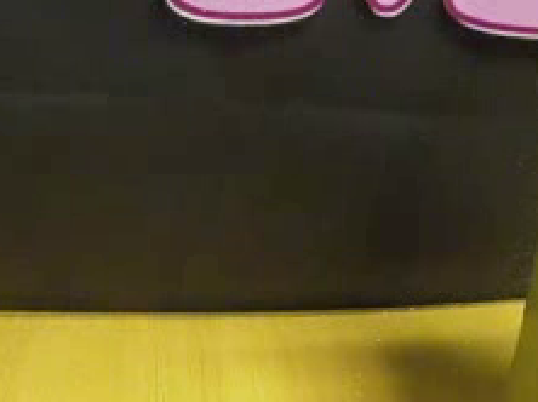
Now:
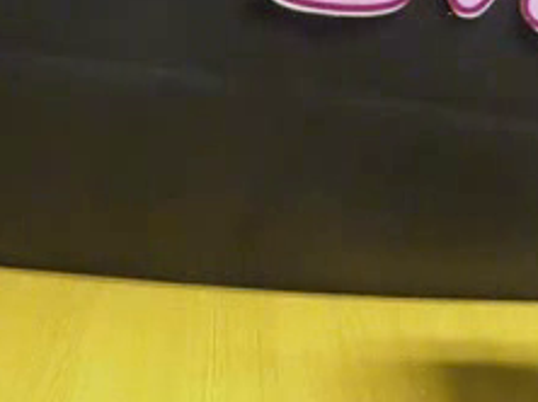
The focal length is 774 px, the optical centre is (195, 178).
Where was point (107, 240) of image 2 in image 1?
[35, 274]
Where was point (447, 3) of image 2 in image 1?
[364, 3]
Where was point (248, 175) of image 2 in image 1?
[172, 197]
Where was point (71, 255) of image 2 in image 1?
[0, 291]
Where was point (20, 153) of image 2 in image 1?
out of view
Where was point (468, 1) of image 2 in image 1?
out of view
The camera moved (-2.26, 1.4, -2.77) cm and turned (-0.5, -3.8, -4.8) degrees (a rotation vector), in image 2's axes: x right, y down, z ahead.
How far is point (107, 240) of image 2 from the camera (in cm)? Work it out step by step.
Same point in image 1: (35, 274)
Lens distortion: too large to triangulate
Depth ≈ 68.2 cm
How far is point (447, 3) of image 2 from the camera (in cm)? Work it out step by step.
Same point in image 1: (364, 3)
Lens distortion: too large to triangulate
Depth ≈ 56.3 cm
